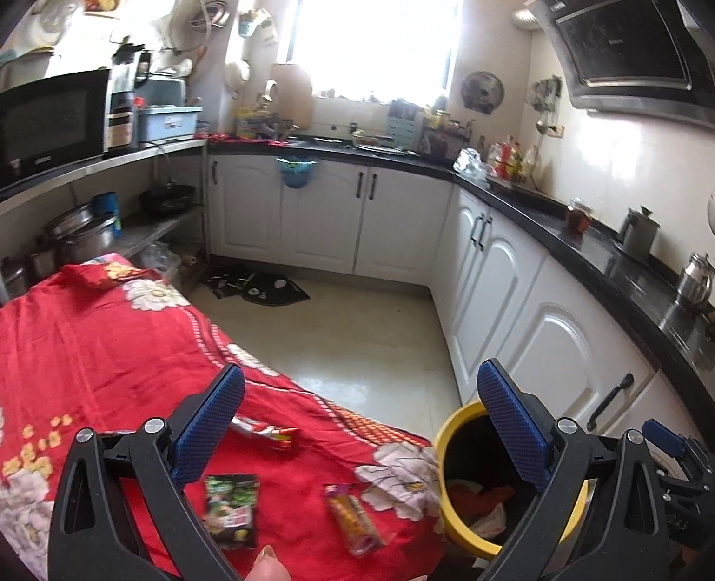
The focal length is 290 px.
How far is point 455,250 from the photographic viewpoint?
3.981 feet

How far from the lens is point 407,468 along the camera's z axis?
0.247 metres

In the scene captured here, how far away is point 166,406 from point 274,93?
5.678 feet

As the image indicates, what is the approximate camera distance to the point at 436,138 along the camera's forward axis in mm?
1554

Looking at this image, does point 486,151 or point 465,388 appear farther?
point 486,151

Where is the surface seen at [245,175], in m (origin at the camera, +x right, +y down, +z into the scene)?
(-0.565, -0.579, 1.282)

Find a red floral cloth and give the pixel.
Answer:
(102,346)

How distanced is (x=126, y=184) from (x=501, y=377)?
5.439 ft

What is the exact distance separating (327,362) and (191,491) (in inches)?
37.68

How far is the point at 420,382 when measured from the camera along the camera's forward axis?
43.36 inches

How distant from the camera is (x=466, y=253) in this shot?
3.536 ft

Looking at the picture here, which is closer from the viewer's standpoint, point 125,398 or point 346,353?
point 125,398

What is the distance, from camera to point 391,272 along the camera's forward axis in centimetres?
154.6

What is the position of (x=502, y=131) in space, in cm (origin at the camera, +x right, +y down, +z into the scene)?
(98.0, -107.0, 153.3)

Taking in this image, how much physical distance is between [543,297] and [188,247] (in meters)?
1.565

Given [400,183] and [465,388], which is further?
[400,183]

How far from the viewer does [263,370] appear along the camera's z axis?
34.2 cm

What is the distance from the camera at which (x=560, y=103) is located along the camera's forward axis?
3.417 feet
